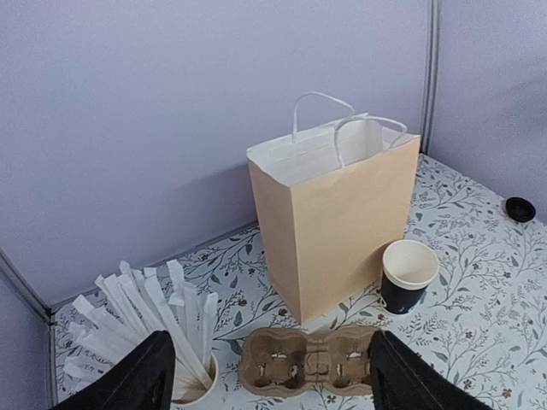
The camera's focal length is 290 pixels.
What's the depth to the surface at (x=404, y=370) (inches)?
roughly 2.6 in
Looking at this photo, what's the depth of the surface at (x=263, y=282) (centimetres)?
roughly 52.3 cm
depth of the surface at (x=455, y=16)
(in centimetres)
roughly 59.0 cm
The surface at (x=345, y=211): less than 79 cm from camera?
yes
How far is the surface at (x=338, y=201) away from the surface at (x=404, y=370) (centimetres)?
roughly 26.7 cm
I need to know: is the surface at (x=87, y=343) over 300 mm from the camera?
no
